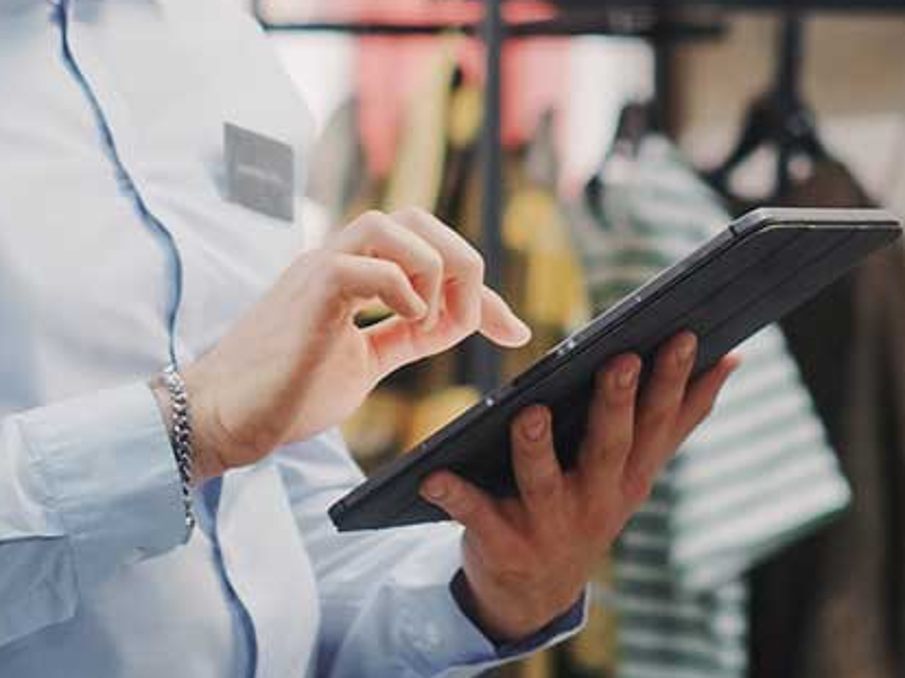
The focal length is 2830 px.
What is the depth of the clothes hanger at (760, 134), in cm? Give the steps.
Edge pixels: (713, 188), (807, 105)
Real span ≈ 13.4 cm
Span in the image = √((807 − 713)² + (188 − 105)²) = 125 px
Distance = focal length × real span ÷ span in the image = 2830 × 13.4 ÷ 125 = 303.4 cm
